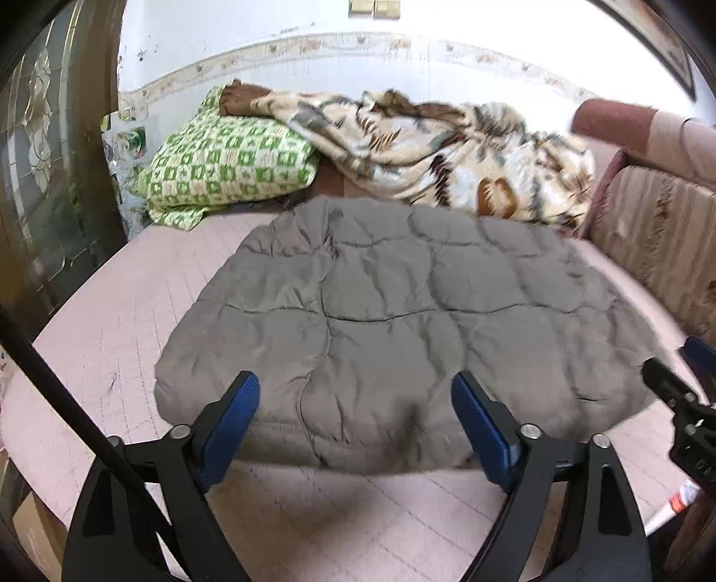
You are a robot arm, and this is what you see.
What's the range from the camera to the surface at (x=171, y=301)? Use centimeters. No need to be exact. Estimated at 36 centimeters.
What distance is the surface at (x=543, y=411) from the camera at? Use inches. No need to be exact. About 5 inches from the camera.
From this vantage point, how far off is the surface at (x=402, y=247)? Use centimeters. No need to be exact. It's about 26 centimeters away.
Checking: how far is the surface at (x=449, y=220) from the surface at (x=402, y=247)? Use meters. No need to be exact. It comes to 0.09 meters.
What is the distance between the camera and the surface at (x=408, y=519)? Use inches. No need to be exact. I'd say 6 inches.
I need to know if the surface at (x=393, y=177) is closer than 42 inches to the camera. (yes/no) yes
